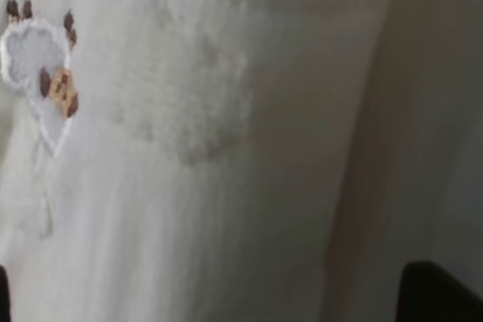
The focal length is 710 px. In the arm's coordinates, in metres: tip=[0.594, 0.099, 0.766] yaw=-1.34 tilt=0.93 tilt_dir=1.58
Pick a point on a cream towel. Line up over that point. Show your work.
Cream towel: at (190, 173)
Going straight down, the gripper lands at: (195, 281)
Offset right in the picture: about -0.001 m
Offset up in the picture: about 0.019 m
Picture right, in the arm's axes = (cos(yaw), sin(yaw)) = (cos(-1.34), sin(-1.34)) = (0.229, -0.973)
Picture up, in the arm's axes = (-sin(yaw), cos(yaw)) = (0.973, 0.229)
Move = offset right * picture right + offset up * picture up = -0.001 * (0.229, -0.973) + 0.019 * (0.973, 0.229) = (0.018, 0.005) m
New position = tip + move = (0.594, 0.099) + (0.018, 0.005) = (0.612, 0.104) m
Length of the move = sqrt(0.018^2 + 0.005^2) = 0.019 m
Lined up already (within 0.02 m)? 0.019 < 0.02, so yes
